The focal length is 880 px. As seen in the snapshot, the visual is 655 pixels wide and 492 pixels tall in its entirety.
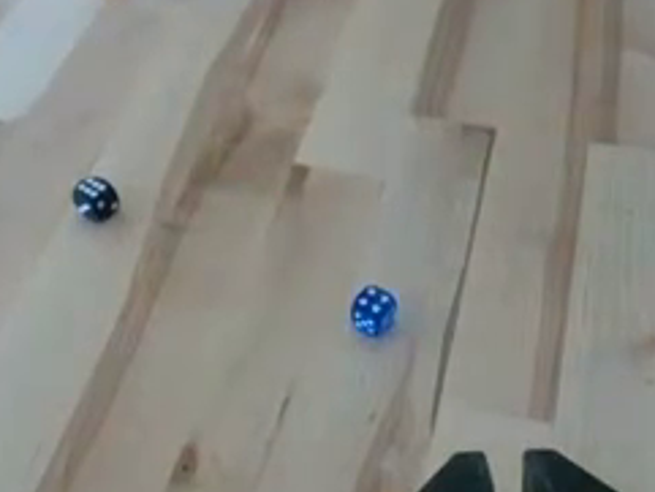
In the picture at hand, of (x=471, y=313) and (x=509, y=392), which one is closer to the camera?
(x=509, y=392)

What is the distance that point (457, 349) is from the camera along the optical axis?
13.40 inches

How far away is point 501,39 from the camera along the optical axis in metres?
0.465

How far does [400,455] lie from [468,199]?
5.11 inches

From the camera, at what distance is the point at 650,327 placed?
0.341 meters

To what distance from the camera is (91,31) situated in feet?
1.584

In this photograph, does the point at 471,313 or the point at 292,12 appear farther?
the point at 292,12

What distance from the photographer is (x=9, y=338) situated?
35.7cm

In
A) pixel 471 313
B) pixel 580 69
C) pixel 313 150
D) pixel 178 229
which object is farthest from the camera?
pixel 580 69

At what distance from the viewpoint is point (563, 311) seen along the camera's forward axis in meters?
0.349

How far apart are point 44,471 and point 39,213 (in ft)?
0.415

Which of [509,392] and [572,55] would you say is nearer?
[509,392]

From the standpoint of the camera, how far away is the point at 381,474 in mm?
308

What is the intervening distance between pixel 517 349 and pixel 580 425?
4.0 centimetres

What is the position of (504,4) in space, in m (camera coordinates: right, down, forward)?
(0.097, -0.131, 0.486)

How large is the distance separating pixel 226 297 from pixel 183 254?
0.031 metres

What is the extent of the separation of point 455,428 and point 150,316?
5.10 inches

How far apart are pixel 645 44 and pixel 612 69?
29 millimetres

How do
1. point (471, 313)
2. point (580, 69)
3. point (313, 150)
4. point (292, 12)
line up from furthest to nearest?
point (292, 12), point (580, 69), point (313, 150), point (471, 313)

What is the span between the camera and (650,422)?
1.029 feet

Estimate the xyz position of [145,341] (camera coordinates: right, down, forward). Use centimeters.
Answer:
(-7.0, 3.8, 35.3)

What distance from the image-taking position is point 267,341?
34.9 cm

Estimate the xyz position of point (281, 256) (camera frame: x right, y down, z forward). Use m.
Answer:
(-0.018, 0.005, 0.376)
